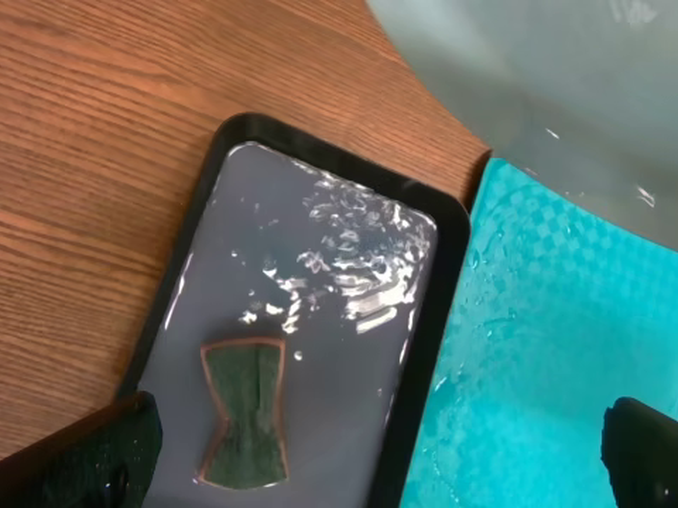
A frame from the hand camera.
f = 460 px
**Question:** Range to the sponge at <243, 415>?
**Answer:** approximately 29.0cm

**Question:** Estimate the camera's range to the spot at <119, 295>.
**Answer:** approximately 30.4cm

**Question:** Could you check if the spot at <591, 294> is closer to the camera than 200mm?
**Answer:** no

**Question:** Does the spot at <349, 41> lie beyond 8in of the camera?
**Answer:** yes

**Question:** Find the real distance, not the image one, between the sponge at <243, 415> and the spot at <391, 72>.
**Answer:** approximately 27.9cm

